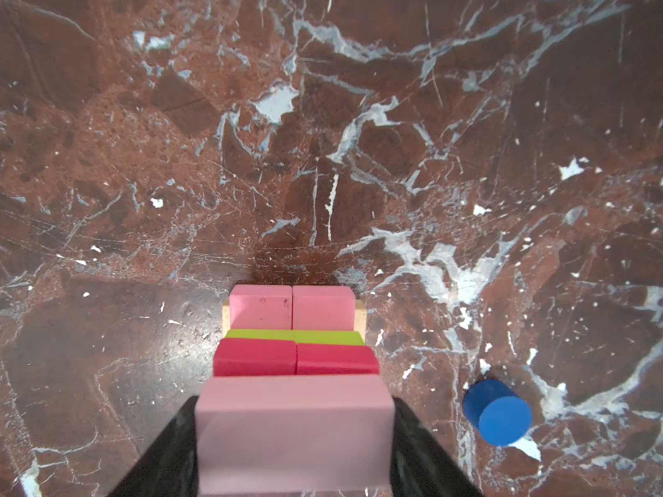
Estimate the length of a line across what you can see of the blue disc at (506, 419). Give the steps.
True size ~ 3.0 cm
Endpoints: (480, 433), (529, 408)
Size in pixels = sqrt((529 - 480)**2 + (433 - 408)**2) = 55 px
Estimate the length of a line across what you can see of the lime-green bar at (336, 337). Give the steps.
True size ~ 2.9 cm
Endpoints: (294, 336), (362, 338)
Size in pixels = sqrt((362 - 294)**2 + (338 - 336)**2) = 68 px
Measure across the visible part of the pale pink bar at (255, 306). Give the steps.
True size ~ 2.8 cm
Endpoints: (229, 306), (291, 307)
Size in pixels = sqrt((291 - 229)**2 + (307 - 306)**2) = 62 px
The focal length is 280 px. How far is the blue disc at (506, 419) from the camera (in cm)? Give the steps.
Depth = focal length * true size / size in pixels = 280 * 3.0 / 55 = 15.3 cm
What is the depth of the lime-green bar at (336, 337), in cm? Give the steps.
Depth = focal length * true size / size in pixels = 280 * 2.9 / 68 = 11.9 cm
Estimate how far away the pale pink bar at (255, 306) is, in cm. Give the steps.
Depth = focal length * true size / size in pixels = 280 * 2.8 / 62 = 12.6 cm
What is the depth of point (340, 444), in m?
0.085
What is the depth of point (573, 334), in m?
0.164
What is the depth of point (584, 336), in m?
0.164
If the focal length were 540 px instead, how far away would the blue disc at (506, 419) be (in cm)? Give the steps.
Depth = focal length * true size / size in pixels = 540 * 3.0 / 55 = 29.5 cm
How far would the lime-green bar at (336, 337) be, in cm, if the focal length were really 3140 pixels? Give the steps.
Depth = focal length * true size / size in pixels = 3140 * 2.9 / 68 = 133.9 cm
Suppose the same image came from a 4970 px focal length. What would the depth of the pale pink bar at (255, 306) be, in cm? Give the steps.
Depth = focal length * true size / size in pixels = 4970 * 2.8 / 62 = 224.5 cm
